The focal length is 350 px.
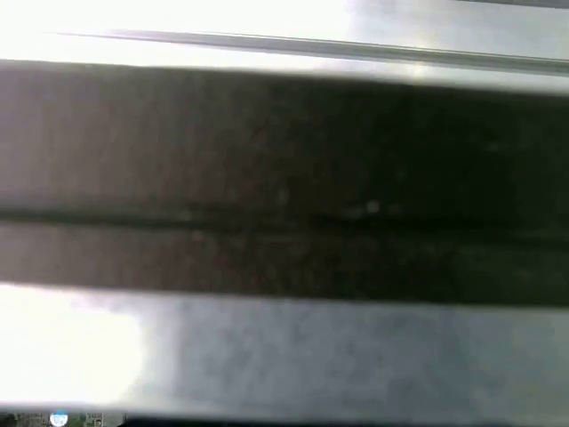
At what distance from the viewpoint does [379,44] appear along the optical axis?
196mm

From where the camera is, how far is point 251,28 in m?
0.194

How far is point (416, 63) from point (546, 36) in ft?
0.249

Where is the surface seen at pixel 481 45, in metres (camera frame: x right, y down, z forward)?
(0.112, -0.097, 0.197)

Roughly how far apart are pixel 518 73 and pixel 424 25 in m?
0.060

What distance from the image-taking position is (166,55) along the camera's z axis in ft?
0.630

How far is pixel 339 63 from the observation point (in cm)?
19.4

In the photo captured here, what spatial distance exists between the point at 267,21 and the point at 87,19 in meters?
0.099

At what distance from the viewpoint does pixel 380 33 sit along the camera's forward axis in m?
0.196

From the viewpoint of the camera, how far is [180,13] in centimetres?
19.4

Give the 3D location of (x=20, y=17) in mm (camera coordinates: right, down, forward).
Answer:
(-143, -109, 191)

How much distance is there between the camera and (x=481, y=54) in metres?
0.197

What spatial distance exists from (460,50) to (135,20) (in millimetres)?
182

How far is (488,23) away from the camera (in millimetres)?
197

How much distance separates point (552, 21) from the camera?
0.650 feet

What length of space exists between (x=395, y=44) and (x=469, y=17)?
4.6 cm

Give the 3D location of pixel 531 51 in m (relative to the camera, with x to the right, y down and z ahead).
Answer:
(0.141, -0.094, 0.197)
